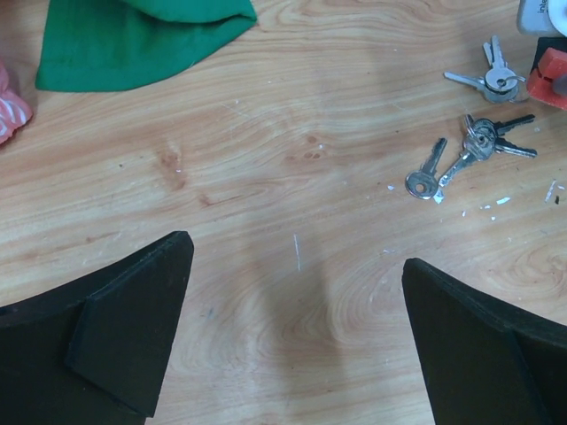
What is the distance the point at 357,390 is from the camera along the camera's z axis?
216 millimetres

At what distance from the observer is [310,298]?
227mm

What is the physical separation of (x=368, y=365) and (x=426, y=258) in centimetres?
7.2

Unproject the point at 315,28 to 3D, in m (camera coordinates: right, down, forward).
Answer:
(0.022, -0.126, 0.263)

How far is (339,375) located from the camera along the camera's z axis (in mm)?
218

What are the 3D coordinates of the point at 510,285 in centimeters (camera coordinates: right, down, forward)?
(13.6, 4.4, 22.3)

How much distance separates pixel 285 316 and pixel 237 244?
5.2 centimetres

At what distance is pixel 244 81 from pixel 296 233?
0.11 m

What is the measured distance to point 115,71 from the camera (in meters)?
0.26

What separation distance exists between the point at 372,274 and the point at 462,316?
13.3 centimetres

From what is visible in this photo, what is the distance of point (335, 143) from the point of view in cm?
24.6

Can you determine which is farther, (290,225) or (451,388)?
(290,225)

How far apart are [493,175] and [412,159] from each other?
0.168 feet

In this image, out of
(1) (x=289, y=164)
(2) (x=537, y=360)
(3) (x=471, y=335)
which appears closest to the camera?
(2) (x=537, y=360)

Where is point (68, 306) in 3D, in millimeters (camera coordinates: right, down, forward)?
(-45, 20, 80)

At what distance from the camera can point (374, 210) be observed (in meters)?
0.24

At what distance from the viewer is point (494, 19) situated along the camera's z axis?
0.26 metres

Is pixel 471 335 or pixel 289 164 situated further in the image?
pixel 289 164

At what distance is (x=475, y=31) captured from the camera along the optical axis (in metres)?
0.26

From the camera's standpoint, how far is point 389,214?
9.26 inches

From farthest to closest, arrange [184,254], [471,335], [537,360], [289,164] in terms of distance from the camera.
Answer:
[289,164] → [184,254] → [471,335] → [537,360]

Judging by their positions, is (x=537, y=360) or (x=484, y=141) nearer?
(x=537, y=360)

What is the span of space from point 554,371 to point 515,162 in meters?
0.21
